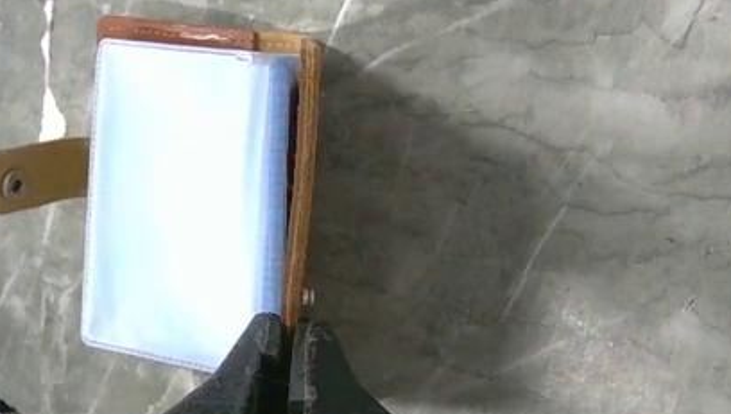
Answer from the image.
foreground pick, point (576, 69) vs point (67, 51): point (576, 69)
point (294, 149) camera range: 20 centimeters
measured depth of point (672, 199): 16 centimeters
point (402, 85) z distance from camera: 20 centimeters
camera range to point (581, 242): 17 centimeters
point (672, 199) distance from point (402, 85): 7 centimeters
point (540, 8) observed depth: 17 centimeters
